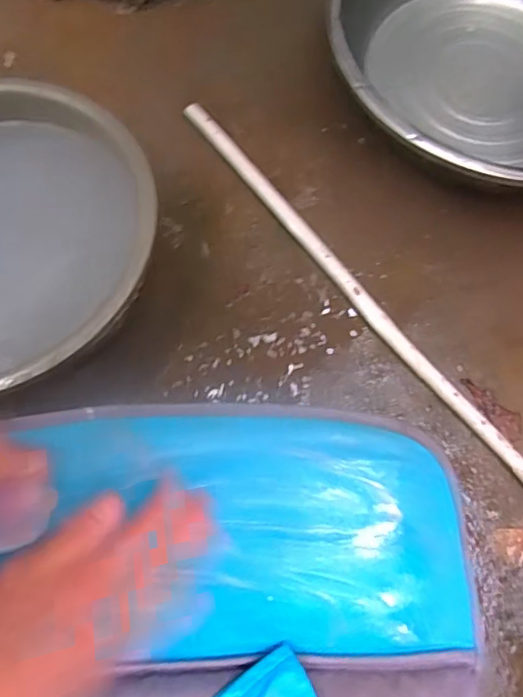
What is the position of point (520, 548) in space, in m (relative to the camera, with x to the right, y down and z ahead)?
(0.385, 0.290, 0.834)

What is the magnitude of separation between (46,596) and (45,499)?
7.6cm

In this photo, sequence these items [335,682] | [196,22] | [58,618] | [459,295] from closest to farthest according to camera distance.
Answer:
[58,618], [335,682], [459,295], [196,22]

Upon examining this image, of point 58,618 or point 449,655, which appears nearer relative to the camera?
point 58,618

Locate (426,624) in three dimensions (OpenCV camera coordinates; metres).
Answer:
(0.112, 0.181, 0.387)

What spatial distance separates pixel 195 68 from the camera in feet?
3.686

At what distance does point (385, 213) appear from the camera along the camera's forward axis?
0.993 m

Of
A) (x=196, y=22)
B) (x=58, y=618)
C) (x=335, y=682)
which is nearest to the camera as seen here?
(x=58, y=618)

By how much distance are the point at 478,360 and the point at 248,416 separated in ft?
2.039

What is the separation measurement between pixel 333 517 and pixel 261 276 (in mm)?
624

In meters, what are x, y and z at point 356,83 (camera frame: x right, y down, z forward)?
(0.156, -0.436, 0.856)

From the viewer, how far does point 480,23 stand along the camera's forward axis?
0.997 m

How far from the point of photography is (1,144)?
2.898 feet

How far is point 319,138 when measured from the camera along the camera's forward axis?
104.8 centimetres

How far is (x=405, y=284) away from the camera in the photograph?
951 mm

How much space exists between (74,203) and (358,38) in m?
0.625

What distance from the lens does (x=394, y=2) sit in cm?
100.4

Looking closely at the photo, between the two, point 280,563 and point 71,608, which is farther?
point 280,563

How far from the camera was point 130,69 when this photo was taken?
1131mm

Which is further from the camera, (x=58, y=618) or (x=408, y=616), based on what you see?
(x=408, y=616)

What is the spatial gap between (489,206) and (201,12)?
0.727 meters

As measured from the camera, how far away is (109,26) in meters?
1.119

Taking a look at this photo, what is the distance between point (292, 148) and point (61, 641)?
96.2 centimetres
